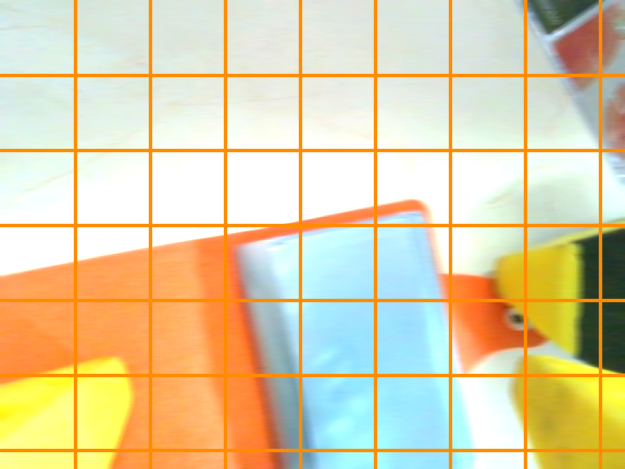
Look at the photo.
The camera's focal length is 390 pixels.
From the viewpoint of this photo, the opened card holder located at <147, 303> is 0.113 m away.
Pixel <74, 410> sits 0.076 m from the camera.
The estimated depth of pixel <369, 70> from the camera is 0.152 m.
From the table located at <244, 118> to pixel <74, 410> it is 0.097 m.
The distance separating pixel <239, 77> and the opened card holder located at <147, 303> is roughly 0.081 m.
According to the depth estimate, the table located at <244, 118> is 0.132 m from the camera.
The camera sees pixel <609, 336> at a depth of 0.109 m.
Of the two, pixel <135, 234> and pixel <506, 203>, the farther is pixel <506, 203>.
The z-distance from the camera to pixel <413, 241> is 0.127 m.
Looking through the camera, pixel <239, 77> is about 0.133 m away.
